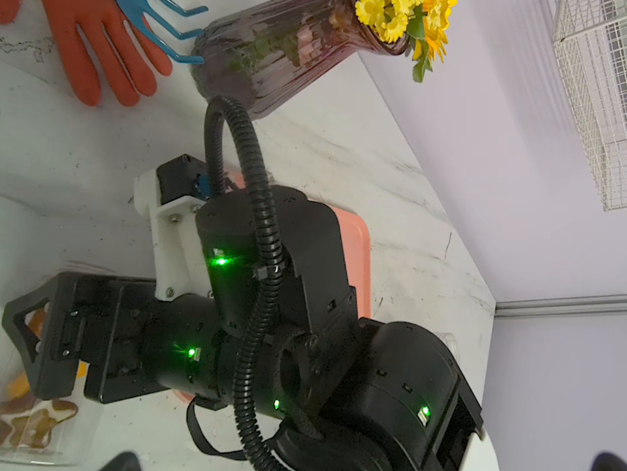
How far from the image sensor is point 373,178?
0.72m

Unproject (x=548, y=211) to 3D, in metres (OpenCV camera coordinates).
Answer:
(0.480, -0.045, 0.835)

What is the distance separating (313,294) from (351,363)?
49mm

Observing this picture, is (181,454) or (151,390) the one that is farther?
(181,454)

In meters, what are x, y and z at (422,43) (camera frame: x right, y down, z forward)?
(0.097, -0.156, 0.371)

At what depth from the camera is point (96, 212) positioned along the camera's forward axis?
0.40 meters

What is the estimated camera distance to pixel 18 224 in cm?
35.9

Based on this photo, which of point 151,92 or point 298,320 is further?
point 151,92

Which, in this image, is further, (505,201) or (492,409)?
(492,409)

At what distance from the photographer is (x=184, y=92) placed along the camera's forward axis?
18.63 inches

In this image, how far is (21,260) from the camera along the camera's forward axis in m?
0.36

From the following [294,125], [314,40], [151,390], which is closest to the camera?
[151,390]

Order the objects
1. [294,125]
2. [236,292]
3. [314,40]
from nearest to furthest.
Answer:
[236,292] < [314,40] < [294,125]

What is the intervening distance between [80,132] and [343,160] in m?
0.36

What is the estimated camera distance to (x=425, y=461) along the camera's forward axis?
0.651ft

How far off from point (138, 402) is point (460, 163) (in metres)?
0.67

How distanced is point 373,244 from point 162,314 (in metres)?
0.45

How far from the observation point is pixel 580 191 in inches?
30.47

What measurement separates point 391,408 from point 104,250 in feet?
0.96

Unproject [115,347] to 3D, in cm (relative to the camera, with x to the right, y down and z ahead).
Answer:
(-11.2, 6.0, 27.3)

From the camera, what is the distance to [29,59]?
37.7cm

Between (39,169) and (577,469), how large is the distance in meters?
0.96

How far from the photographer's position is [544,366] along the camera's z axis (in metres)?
0.95
